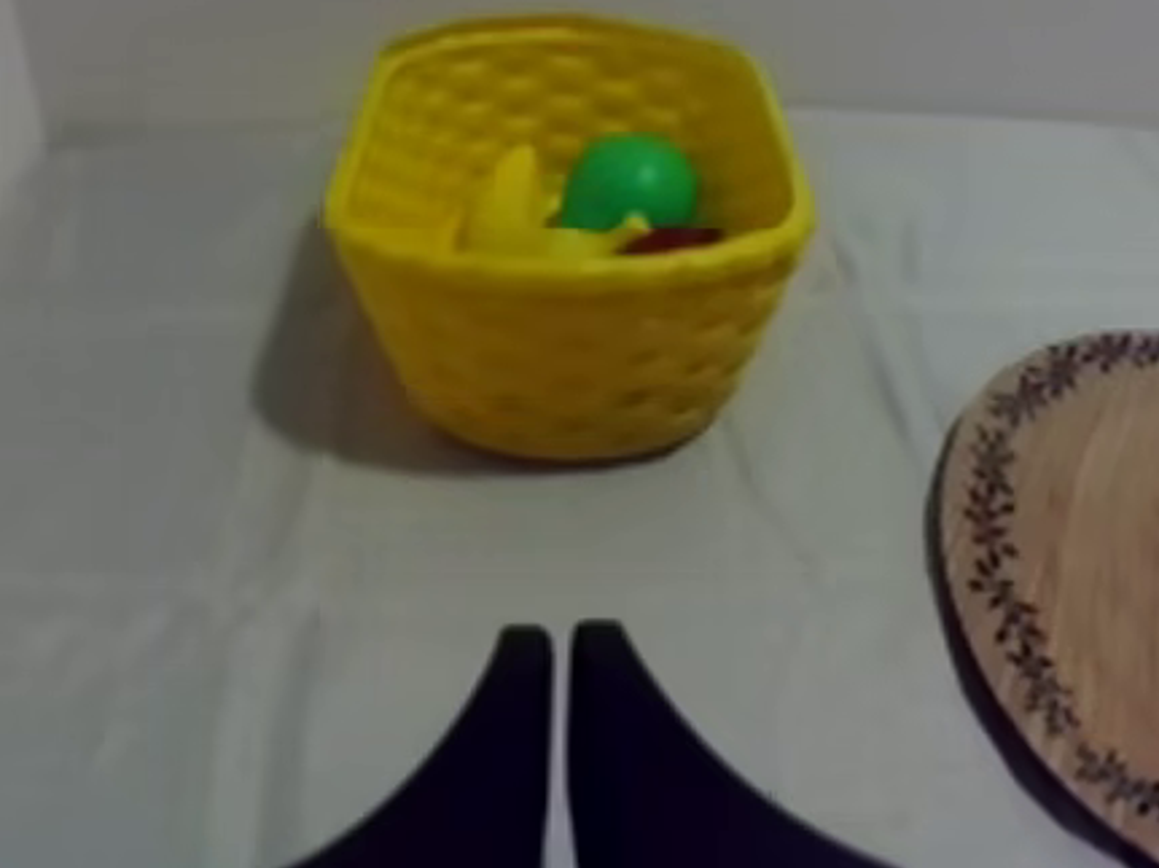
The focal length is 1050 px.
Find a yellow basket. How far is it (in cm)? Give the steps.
Position in the image: (568, 358)
Edge pixels: (329, 191), (783, 282)
Size in pixels = sqrt((783 - 329)**2 + (282 - 191)**2) = 463 px
Actual size ~ 17.3 cm
Distance from the camera = focal length * actual size / size in pixels = 1050 * 17.3 / 463 = 39.2 cm
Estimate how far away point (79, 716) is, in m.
0.34
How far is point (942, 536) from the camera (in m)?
0.38
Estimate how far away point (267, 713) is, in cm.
33.8
